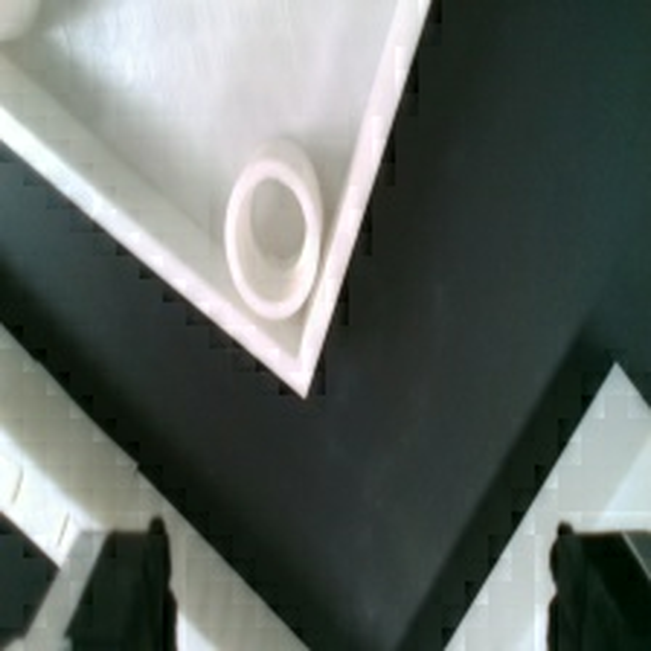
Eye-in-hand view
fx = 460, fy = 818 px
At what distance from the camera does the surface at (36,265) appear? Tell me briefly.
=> Close to 19.3 cm.
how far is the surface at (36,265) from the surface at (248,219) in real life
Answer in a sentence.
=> It's about 9.7 cm.
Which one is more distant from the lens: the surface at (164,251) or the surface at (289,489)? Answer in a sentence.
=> The surface at (289,489) is more distant.
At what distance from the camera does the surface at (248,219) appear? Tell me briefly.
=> Somewhere near 16.7 cm.
